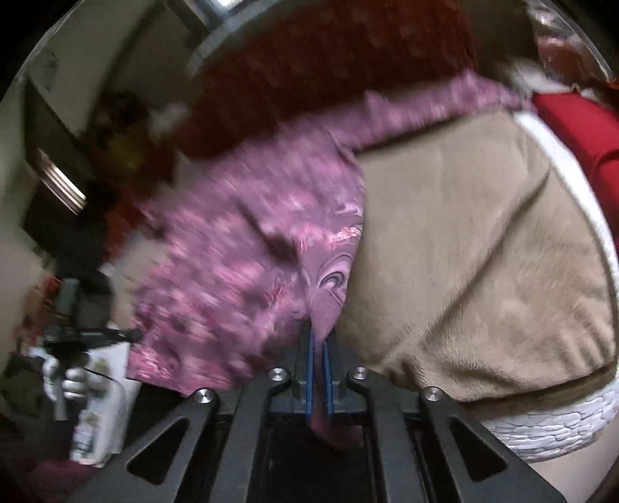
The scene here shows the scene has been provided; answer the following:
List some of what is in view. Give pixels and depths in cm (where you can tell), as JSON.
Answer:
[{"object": "tan blanket", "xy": [484, 252], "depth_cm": 15.2}, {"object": "red cloth", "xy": [584, 132]}]

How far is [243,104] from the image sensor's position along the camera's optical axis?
1.895ft

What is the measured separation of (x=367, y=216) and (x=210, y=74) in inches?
27.00

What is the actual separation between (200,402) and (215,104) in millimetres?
806

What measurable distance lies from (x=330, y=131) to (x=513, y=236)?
0.342 metres

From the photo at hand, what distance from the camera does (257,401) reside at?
0.065 meters

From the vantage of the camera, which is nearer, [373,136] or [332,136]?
[373,136]

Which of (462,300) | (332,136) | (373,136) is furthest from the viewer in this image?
(332,136)

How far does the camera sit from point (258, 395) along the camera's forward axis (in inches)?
2.67

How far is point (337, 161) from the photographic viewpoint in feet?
1.017

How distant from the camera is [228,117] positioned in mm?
622

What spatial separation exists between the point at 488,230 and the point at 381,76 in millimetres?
502

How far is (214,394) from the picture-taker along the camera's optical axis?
67 mm

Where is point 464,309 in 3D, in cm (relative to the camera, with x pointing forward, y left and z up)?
(14.4, -10.8, -3.4)

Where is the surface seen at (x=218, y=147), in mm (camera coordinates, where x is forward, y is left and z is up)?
(728, 338, 411)

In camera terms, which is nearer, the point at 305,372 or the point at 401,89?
the point at 305,372

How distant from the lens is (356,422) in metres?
0.066

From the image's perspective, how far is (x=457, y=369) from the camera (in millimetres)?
129
